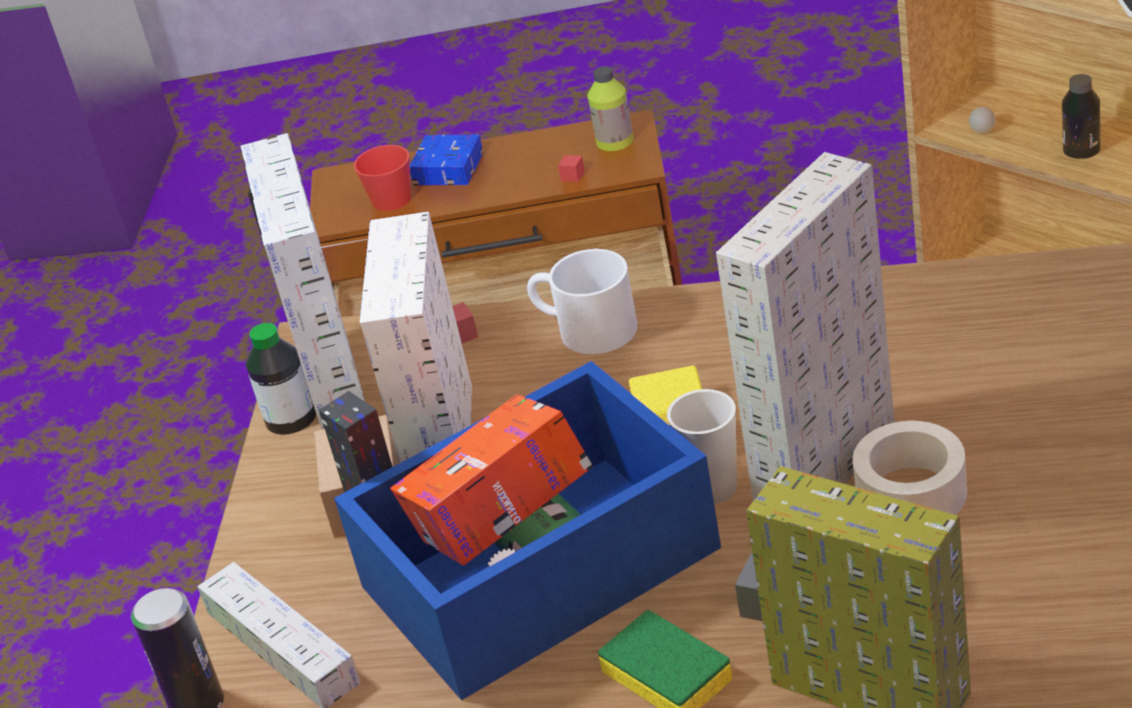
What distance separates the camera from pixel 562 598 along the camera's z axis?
190.7cm

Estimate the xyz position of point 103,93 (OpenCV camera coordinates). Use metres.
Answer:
(-0.907, -0.511, 4.012)

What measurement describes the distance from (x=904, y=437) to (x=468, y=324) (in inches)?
21.67

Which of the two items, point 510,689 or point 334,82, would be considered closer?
point 510,689

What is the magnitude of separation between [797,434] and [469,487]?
31.5 centimetres

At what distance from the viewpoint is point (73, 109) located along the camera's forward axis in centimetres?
389.5

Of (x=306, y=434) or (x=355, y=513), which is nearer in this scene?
(x=355, y=513)

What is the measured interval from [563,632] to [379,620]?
0.19 m

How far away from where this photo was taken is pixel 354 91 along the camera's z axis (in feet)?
14.60

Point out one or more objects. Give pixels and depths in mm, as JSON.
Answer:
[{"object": "box", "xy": [492, 478], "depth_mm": 1894}, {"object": "bottle", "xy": [279, 381], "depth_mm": 2210}]

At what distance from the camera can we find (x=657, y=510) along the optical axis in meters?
1.92

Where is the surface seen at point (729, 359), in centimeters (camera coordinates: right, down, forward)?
(17.8, 0.6, 222.9)

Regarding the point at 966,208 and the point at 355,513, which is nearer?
the point at 355,513

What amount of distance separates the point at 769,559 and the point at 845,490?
8.9 cm

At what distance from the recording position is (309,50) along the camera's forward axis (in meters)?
4.61

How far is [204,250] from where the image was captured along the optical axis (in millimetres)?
4045

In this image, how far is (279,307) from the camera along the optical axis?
3.84m

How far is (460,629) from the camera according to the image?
1852mm
